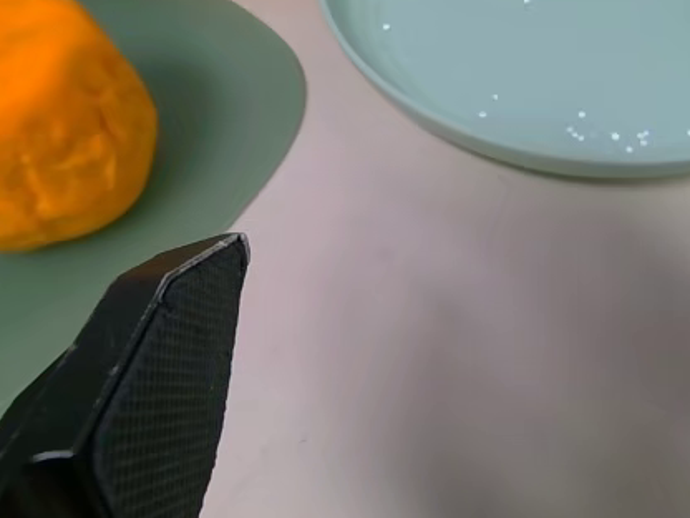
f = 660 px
Q: Depth estimate for point <685, 85>, please. In centimeters, please.
A: 21.2
Q: How much distance lies between point <685, 85> and point <184, 65>, point to point in centimeters?
A: 17.9
Q: How far off is point <422, 485> from whoever took this picture in centimeters?
A: 15.5
Q: Is point <563, 480> farther from the camera than point <201, 371>? True or false?
A: True
